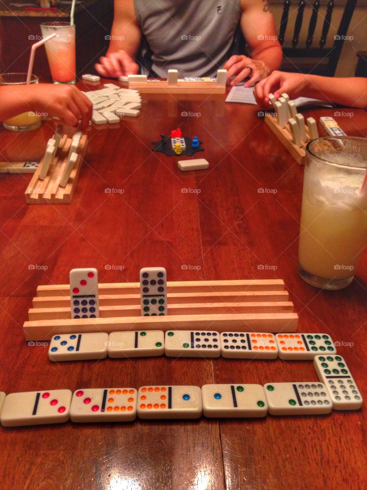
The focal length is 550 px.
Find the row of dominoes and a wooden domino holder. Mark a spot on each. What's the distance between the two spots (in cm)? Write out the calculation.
Row of dominoes: pixel (189, 344), depth ≈ 51.9 cm
Wooden domino holder: pixel (181, 309), depth ≈ 54.5 cm
Difference in the image plane ≈ 3.1 cm
Depth difference = 54.5 - 51.9 = 2.6 cm
Distance = √(difference in the image plane² + depth difference²) = √(3.1² + 2.6²) = 4.0 cm
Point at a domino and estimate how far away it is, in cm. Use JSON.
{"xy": [297, 398], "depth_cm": 47.8}
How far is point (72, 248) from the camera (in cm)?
63.2
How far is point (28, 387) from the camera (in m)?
0.489
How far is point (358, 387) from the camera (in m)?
0.492
